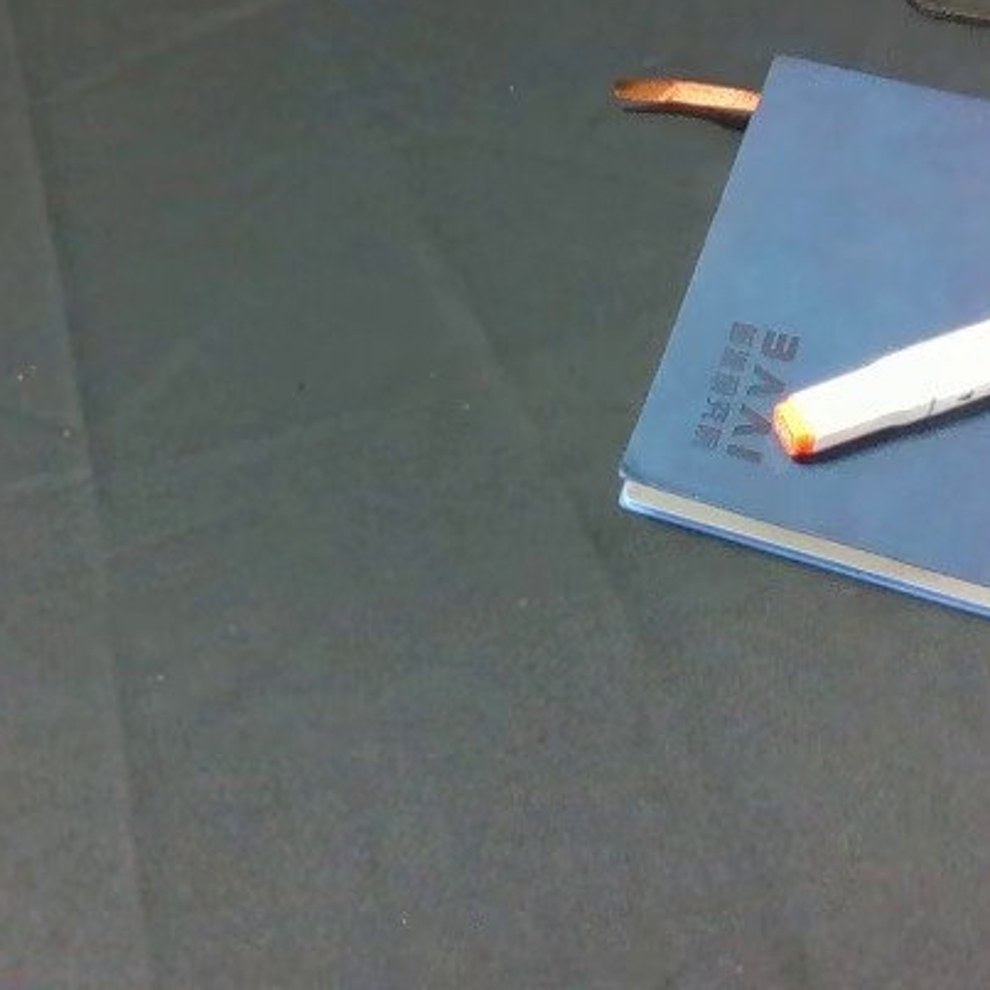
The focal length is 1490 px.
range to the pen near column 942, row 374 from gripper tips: 28 cm
